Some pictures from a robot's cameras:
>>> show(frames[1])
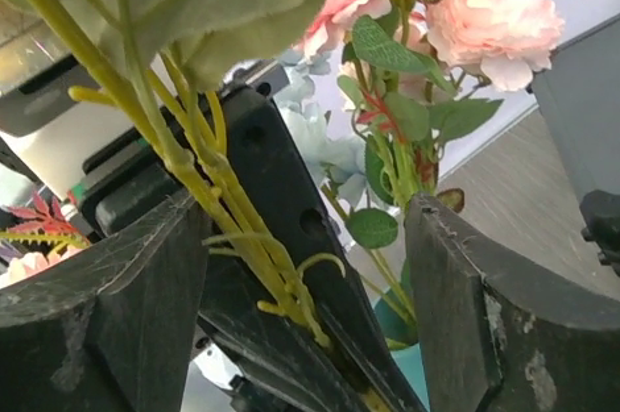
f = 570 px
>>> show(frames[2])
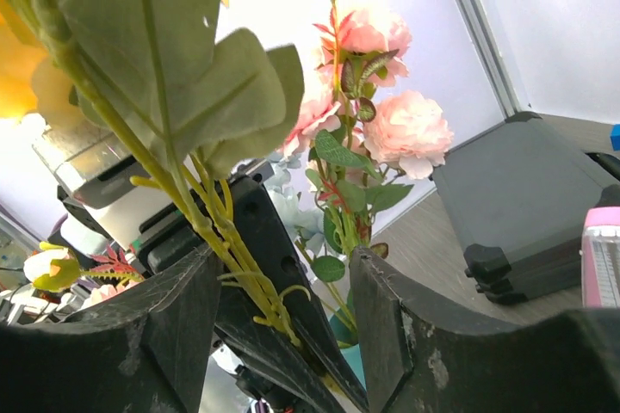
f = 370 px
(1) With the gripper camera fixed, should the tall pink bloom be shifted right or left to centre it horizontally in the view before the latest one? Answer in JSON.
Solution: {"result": "left"}
